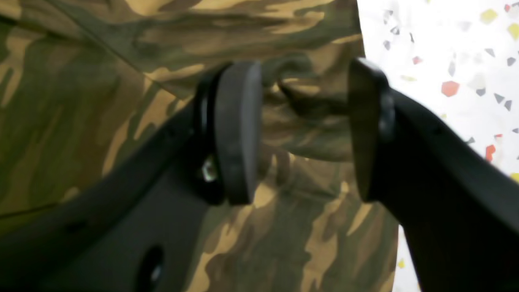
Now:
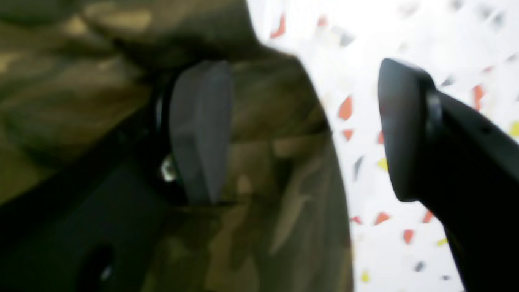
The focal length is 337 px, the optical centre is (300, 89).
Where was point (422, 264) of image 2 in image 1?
hidden
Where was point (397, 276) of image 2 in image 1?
hidden
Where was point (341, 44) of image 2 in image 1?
hidden
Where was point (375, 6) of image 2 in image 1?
[429, 88]
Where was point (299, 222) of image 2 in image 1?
[367, 215]
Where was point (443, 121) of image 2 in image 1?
on the gripper
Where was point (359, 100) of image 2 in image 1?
hidden
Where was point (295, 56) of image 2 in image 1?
hidden
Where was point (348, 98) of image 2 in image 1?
hidden
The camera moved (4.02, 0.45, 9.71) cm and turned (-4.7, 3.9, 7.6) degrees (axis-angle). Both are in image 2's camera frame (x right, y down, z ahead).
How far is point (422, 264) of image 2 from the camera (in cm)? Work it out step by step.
In image 1: hidden, so can't triangulate
Depth by eye ≈ 17.2 cm
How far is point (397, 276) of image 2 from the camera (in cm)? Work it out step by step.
In image 1: hidden, so can't triangulate
Depth by eye ≈ 16.9 cm
